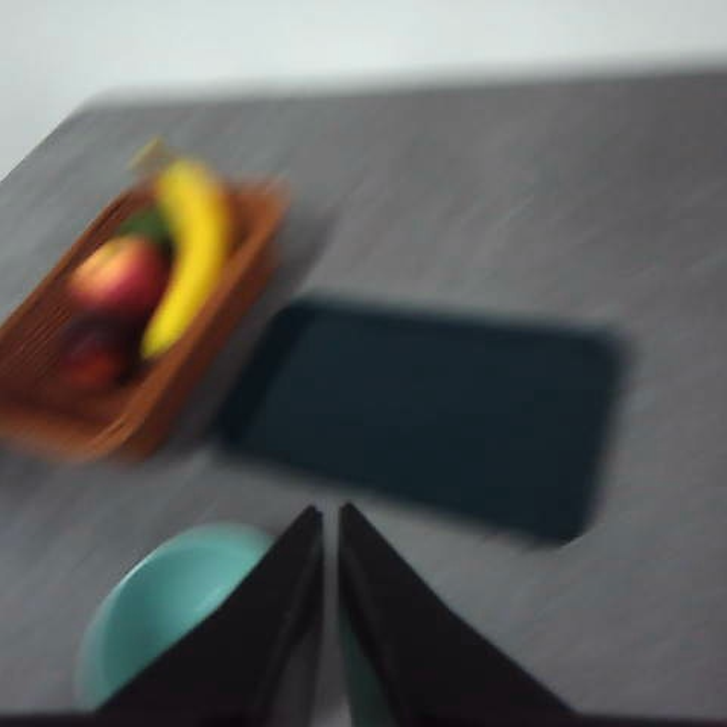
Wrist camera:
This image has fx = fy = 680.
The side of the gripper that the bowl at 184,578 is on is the left.
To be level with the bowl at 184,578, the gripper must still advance 0.229 meters.
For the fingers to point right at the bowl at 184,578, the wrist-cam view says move down.
